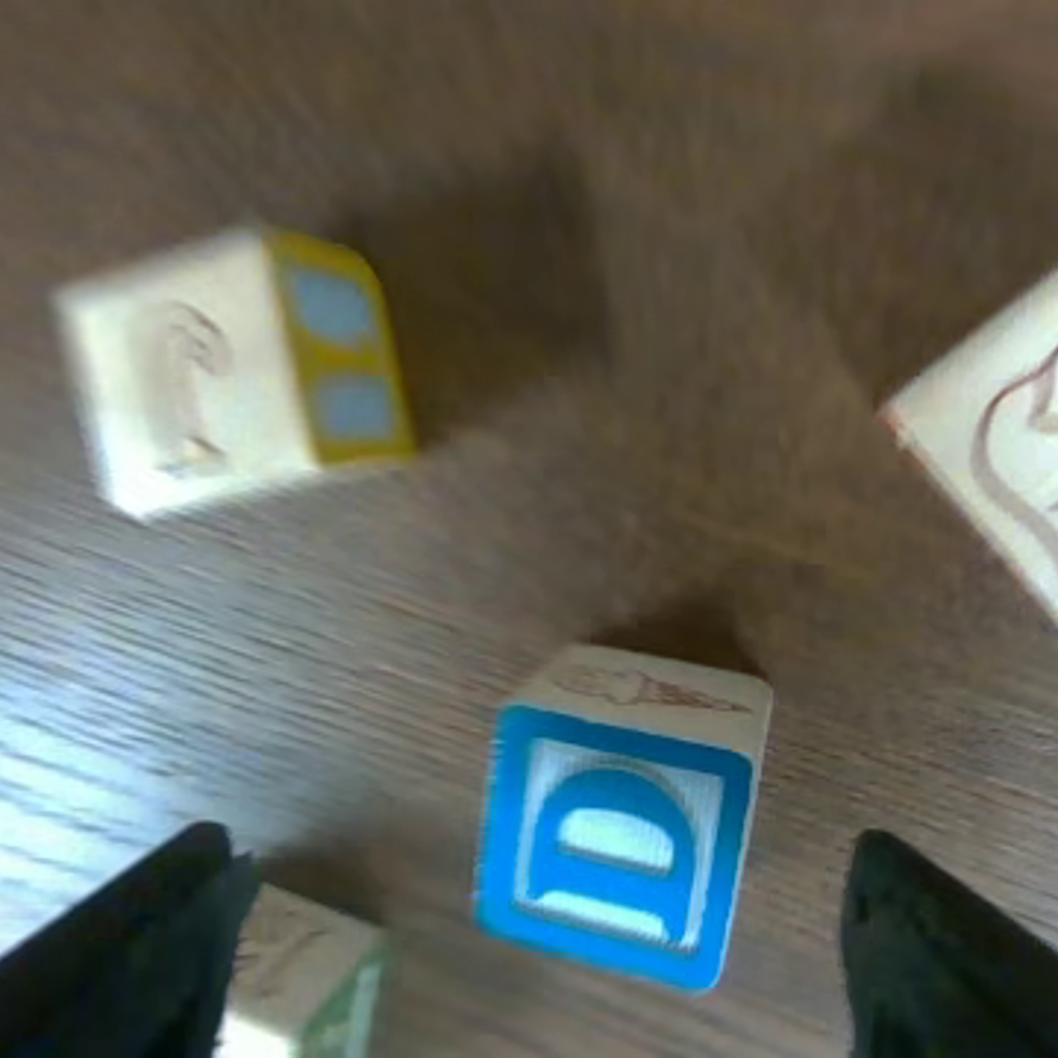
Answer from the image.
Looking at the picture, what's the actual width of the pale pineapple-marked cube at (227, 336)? 1.7 in
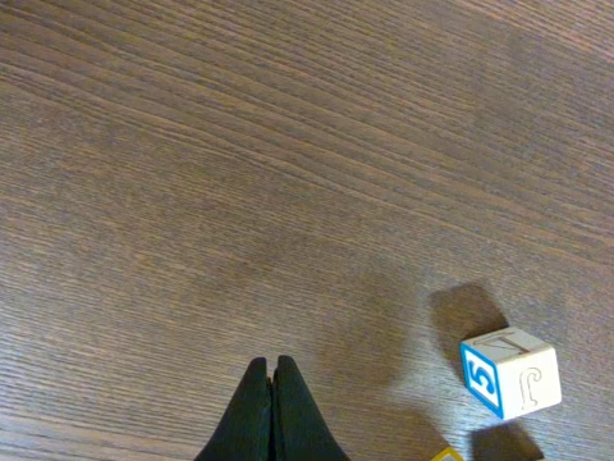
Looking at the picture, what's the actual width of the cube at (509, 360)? 1.7 in
